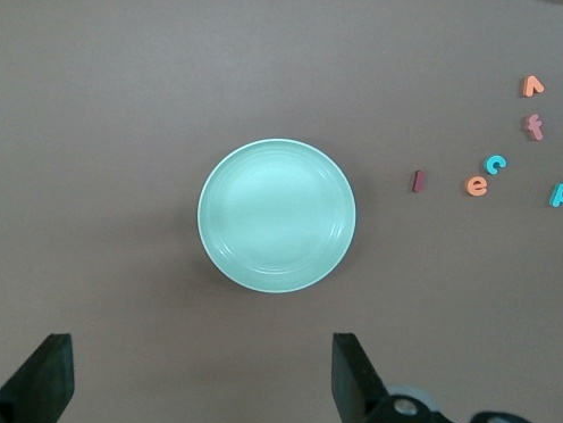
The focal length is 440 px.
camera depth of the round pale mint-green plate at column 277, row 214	57.0 cm.
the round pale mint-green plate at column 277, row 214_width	19.7 cm.
